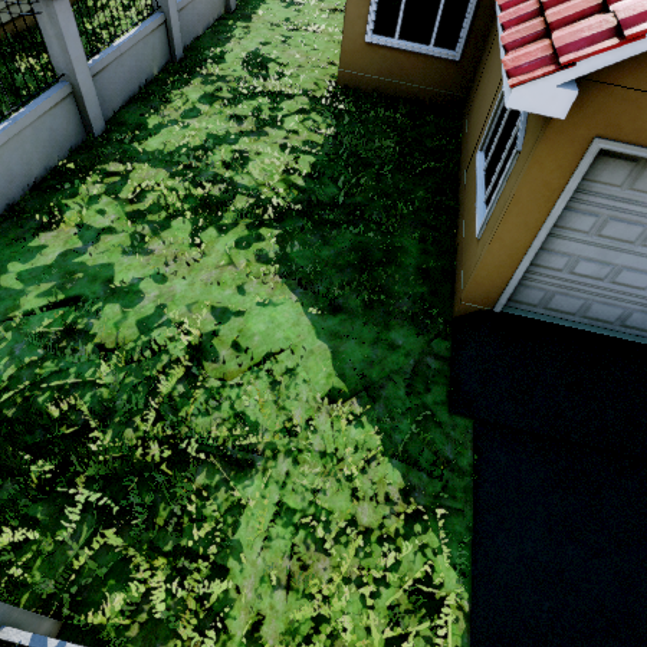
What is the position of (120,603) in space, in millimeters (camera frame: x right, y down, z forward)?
(-1692, 2317, 4196)

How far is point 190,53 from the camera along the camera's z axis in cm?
1027

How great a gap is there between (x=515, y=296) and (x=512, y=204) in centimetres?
157

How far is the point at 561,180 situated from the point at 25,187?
737 cm

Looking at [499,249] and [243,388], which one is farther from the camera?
[243,388]

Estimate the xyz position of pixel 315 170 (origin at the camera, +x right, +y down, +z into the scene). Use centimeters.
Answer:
(-13, -277, 805)

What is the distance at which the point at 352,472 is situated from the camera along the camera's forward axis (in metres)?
5.03

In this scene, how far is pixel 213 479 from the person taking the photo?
491cm

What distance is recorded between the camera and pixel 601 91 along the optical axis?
141 inches

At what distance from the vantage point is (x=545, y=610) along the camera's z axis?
4.47 metres

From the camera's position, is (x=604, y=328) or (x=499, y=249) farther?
(x=604, y=328)

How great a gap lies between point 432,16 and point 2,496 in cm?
1001

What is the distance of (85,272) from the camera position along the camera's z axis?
20.5ft

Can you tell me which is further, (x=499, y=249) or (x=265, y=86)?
(x=265, y=86)

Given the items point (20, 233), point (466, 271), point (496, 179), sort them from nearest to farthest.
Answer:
1. point (496, 179)
2. point (466, 271)
3. point (20, 233)

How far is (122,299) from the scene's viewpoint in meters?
6.03

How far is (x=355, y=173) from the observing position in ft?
26.4

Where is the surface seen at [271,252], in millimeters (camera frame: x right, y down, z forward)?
(-760, -1074, 6754)

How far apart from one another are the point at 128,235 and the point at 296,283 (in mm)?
2570

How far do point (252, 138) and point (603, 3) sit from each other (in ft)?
20.6

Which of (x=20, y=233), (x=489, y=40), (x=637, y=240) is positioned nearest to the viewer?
(x=637, y=240)

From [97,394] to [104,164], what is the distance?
427 centimetres

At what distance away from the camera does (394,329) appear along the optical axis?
612cm
